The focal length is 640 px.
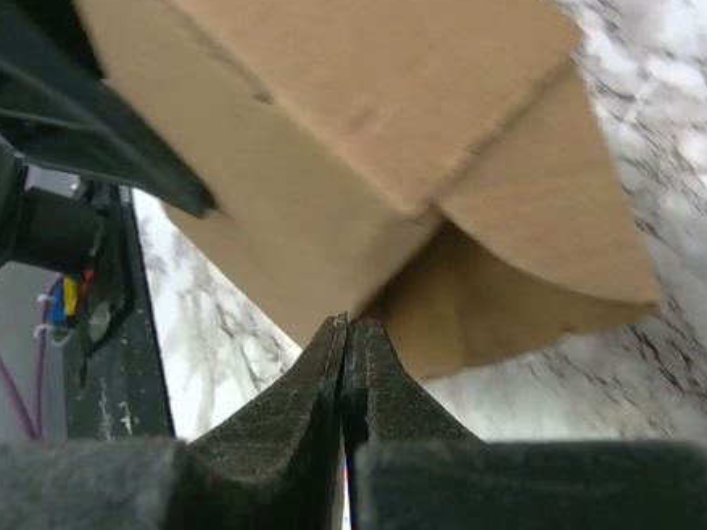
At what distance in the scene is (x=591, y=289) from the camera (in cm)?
10.3

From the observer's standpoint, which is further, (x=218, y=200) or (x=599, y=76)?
(x=599, y=76)

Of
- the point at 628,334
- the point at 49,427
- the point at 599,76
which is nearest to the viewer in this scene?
the point at 628,334

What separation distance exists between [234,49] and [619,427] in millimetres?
161

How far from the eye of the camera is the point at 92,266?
1.716 feet

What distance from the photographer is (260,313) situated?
0.35m

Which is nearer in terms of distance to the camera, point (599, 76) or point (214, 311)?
point (599, 76)

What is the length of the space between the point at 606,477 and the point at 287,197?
10.9 cm

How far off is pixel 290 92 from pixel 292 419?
0.05m

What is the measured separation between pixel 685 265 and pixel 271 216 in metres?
0.13

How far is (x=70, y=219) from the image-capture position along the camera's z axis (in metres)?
0.51

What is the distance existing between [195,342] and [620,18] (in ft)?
0.96

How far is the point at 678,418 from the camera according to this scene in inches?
7.16

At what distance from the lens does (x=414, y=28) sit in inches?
4.21

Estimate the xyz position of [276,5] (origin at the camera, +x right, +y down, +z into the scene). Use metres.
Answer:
(-0.013, -0.043, 0.105)

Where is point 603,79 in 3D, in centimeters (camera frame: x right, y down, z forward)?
(9.3, -6.9, 22.9)

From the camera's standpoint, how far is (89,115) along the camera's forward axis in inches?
6.80

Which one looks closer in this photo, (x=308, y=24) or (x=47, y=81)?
(x=308, y=24)

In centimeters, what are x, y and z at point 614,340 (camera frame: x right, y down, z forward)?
(8.4, 2.4, 20.2)

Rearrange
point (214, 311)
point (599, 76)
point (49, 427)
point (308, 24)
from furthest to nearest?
point (49, 427) → point (214, 311) → point (599, 76) → point (308, 24)

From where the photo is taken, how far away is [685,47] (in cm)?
20.8

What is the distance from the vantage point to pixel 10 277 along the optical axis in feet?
2.38

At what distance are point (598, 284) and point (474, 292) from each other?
0.194 ft
